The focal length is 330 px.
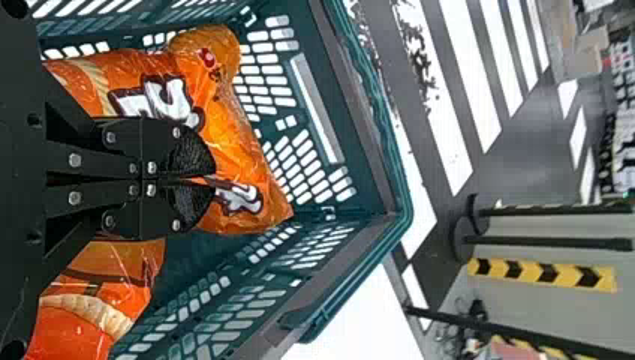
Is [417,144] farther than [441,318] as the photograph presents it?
Yes

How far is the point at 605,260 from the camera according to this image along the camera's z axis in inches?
74.14

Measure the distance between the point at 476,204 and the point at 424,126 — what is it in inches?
35.02

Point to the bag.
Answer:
[238, 146]

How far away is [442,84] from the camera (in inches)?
91.92

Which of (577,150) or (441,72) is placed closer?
(441,72)

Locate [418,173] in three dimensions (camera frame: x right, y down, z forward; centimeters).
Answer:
(62.3, -3.3, 200.5)

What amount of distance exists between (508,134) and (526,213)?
128.0cm

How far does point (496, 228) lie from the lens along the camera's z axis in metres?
2.629

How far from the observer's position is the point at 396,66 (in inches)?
76.24

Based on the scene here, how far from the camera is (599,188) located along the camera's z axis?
709.4 cm

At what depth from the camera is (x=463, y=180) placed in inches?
95.97

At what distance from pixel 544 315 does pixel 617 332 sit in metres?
0.344

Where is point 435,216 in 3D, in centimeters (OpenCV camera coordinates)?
(76.0, 24.8, 210.2)

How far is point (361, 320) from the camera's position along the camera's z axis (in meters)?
0.424

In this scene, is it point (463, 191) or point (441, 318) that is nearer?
point (441, 318)

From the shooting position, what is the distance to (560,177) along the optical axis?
4698 mm

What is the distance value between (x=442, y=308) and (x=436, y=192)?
28.98 inches
